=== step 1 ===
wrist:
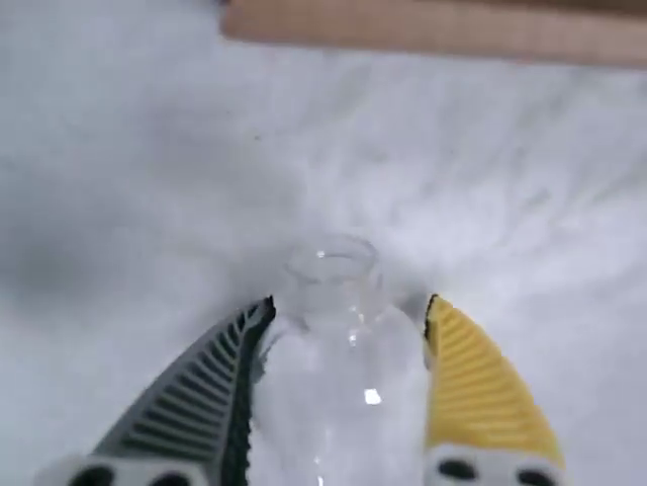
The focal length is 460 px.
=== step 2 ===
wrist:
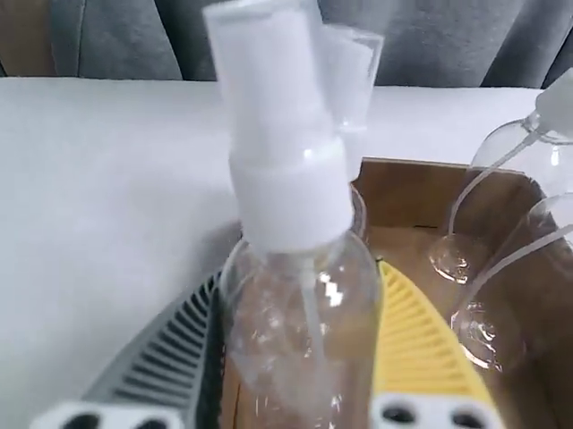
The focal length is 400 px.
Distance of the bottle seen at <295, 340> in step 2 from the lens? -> 9.9 centimetres.
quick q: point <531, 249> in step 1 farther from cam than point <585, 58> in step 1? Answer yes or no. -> Yes.
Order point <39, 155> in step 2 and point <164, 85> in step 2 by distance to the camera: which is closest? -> Point <39, 155> in step 2.
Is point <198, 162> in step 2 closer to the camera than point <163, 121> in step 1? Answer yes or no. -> No.
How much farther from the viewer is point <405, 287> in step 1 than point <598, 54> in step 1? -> 2.6 centimetres.
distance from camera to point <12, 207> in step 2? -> 28.5 centimetres.
